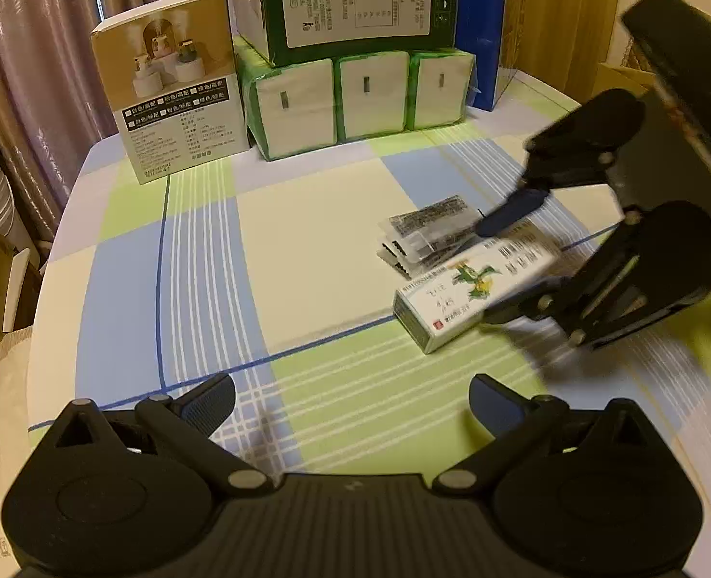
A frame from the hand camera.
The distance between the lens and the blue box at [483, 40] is 0.36 metres.
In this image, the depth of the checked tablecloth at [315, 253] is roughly 0.27 metres.
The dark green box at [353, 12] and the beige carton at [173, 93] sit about 0.19 metres from each other.
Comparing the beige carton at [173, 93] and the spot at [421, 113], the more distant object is the spot at [421, 113].
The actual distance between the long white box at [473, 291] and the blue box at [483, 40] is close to 0.36 metres.
